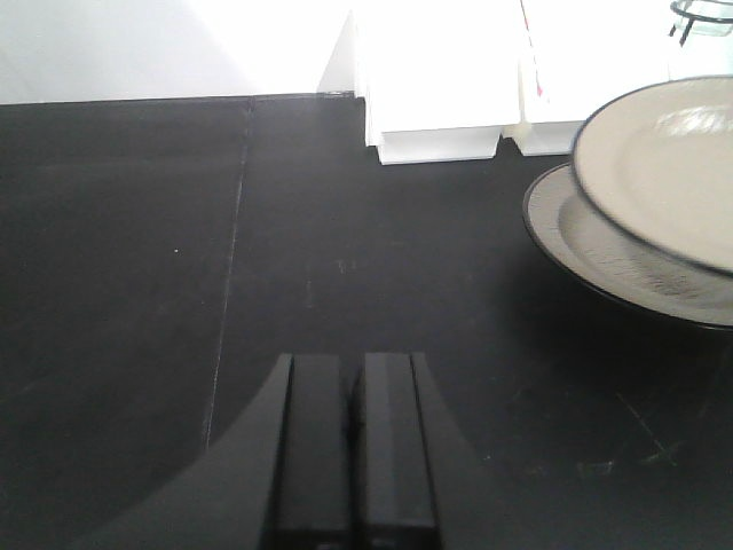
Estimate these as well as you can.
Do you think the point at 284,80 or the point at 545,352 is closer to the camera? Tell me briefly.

Closer: the point at 545,352

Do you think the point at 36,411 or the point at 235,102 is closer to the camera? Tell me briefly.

Closer: the point at 36,411

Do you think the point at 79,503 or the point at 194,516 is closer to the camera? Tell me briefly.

Closer: the point at 194,516

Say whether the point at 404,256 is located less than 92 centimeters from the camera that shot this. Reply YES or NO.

YES

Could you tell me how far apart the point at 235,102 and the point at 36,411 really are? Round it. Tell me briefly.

About 49 centimeters.

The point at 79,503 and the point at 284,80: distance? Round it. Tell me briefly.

I get 59 centimeters.

